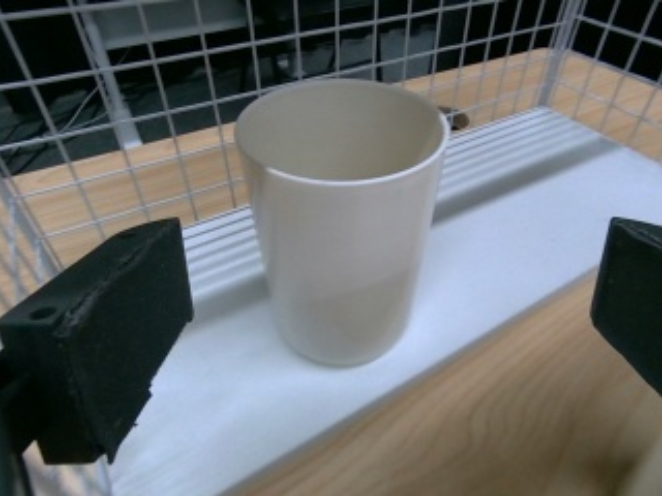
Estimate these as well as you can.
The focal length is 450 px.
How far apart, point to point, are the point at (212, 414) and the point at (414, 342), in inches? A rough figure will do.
approx. 4 inches

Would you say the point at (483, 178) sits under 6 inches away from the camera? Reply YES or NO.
NO

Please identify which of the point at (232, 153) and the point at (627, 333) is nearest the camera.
the point at (627, 333)

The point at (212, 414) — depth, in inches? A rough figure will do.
approx. 7 inches

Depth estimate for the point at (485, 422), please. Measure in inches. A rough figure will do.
approx. 8 inches

